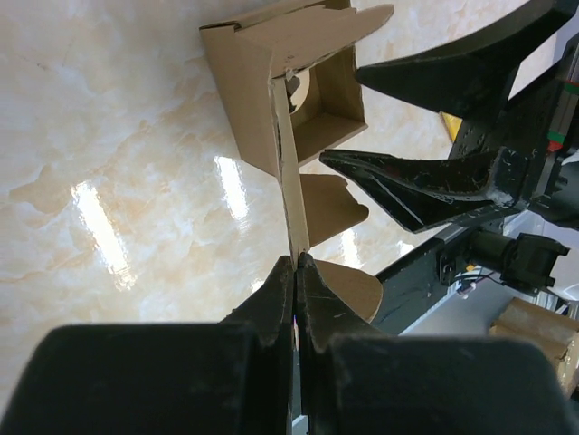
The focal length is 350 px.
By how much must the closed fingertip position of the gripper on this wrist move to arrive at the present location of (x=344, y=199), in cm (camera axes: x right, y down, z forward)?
(3.1, -3.1, 8.0)

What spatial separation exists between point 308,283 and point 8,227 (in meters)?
0.231

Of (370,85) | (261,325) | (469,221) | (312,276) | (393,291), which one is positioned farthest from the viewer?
(393,291)

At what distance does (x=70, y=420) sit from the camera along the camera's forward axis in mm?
29

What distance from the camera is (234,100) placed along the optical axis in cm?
27.2

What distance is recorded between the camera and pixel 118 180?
0.867ft

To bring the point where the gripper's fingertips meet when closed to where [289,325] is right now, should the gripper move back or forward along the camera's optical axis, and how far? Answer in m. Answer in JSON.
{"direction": "back", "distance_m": 0.070}

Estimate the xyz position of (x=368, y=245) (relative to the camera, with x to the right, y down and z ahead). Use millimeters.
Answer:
(97, 35, 462)

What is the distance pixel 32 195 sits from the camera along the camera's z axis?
0.235 meters

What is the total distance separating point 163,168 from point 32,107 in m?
0.091

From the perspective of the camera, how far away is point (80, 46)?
0.227 meters

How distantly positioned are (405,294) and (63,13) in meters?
0.512

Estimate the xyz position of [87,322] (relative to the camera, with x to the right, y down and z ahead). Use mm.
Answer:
(-166, 83, 280)

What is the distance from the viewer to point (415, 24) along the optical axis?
0.397 metres

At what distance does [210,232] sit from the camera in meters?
0.322

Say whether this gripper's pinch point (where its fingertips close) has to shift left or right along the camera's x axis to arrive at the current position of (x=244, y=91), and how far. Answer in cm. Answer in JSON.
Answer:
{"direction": "left", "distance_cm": 3.6}

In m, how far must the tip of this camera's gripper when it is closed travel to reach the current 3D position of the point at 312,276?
0.035

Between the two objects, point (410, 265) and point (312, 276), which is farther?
point (410, 265)

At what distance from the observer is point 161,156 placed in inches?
10.91

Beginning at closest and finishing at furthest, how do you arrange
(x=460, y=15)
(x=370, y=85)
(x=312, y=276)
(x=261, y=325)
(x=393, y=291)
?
(x=261, y=325) < (x=312, y=276) < (x=370, y=85) < (x=460, y=15) < (x=393, y=291)

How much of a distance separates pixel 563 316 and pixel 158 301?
0.809 meters

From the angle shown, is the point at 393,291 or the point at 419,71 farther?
the point at 393,291

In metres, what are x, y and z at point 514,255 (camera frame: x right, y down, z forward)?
(0.336, 0.057, 0.535)

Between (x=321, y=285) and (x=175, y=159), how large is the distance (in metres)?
0.216

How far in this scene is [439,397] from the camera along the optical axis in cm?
3.0

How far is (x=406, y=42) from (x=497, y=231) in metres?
0.423

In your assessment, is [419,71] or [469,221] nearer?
[469,221]
